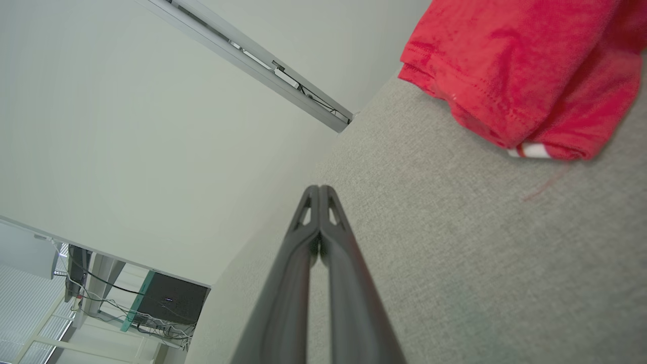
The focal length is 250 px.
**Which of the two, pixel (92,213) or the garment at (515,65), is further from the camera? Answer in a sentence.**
Of pixel (92,213) and the garment at (515,65), the more distant from the viewpoint is pixel (92,213).

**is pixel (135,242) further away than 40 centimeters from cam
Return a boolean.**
True

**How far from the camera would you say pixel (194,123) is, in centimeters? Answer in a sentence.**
From the lens, pixel (194,123) is about 70.1 centimeters away.

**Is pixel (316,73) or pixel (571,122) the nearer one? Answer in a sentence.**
Measured from the camera, the closer of pixel (316,73) and pixel (571,122) is pixel (571,122).

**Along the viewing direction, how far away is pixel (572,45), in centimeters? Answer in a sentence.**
Along the camera's viewing axis, pixel (572,45) is 10.8 centimeters out.

